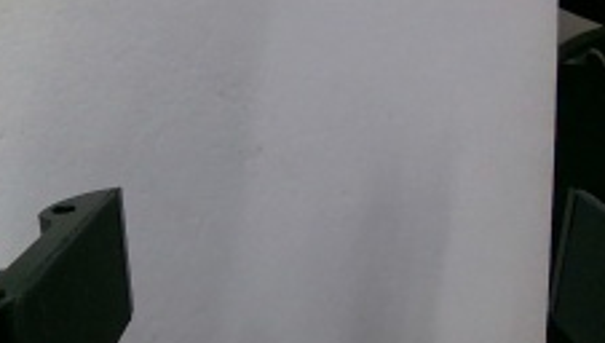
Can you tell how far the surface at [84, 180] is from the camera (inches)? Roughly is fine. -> ~7 inches.
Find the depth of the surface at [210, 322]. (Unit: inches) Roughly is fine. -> ~7 inches.
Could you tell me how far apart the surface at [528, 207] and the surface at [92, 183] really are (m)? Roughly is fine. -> ~0.13 metres.
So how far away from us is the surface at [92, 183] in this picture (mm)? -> ~174 millimetres.
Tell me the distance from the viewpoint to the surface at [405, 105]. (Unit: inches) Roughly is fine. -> ~7 inches.
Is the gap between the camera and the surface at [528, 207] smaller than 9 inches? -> Yes.
